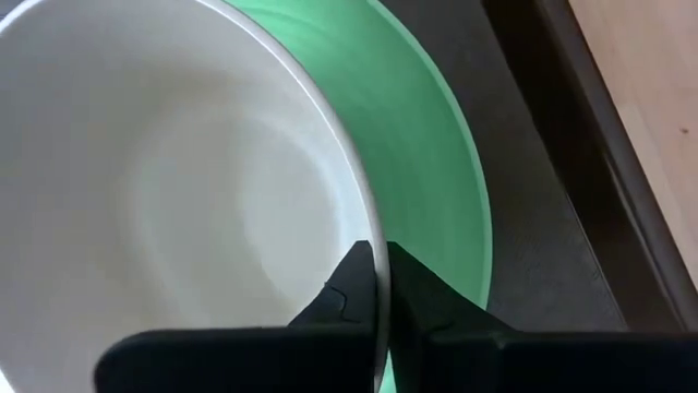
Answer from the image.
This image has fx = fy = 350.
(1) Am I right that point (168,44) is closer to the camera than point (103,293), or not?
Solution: yep
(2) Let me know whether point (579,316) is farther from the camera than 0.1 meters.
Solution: yep
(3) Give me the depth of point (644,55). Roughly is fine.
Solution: Roughly 0.13 meters from the viewpoint.
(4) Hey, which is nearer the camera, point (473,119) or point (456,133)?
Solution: Point (456,133) is closer.
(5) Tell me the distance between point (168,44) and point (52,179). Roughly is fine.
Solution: About 0.08 meters.
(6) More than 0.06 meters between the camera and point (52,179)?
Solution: yep
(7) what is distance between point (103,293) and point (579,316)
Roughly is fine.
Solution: Roughly 0.21 meters.
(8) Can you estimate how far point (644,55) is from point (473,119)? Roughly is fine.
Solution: About 0.07 meters, straight-line.
